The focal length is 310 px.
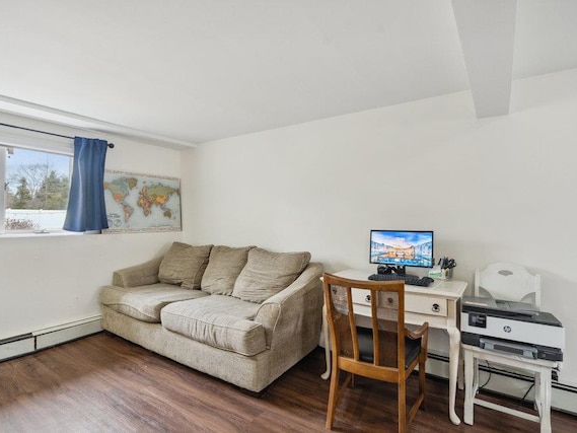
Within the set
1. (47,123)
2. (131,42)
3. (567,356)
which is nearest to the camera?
(131,42)

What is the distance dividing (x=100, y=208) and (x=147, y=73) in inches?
71.7

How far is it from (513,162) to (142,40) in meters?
2.50

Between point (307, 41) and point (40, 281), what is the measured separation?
3187mm

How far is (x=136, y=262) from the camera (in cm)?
364

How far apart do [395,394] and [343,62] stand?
228cm

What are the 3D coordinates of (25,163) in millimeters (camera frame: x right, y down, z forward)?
(-2540, -509, 2933)

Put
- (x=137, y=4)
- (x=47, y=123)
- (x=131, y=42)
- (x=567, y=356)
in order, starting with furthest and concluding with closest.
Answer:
(x=47, y=123), (x=567, y=356), (x=131, y=42), (x=137, y=4)

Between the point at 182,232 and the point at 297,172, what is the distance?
6.54 feet

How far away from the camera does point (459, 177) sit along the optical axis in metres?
2.35

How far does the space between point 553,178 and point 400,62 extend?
4.22ft

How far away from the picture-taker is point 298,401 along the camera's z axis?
209 centimetres

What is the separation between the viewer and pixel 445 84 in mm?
2223

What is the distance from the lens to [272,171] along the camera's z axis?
333cm

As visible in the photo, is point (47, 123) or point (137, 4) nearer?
point (137, 4)

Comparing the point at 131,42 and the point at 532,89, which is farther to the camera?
the point at 532,89

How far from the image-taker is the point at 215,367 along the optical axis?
2276 millimetres

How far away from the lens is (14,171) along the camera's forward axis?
2.86m

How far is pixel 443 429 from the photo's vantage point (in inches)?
71.6

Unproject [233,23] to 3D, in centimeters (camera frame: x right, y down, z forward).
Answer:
(-27, -96, 153)

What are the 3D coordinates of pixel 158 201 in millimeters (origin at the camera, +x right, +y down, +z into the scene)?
(-1668, -194, 3912)

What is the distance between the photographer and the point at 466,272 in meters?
2.32
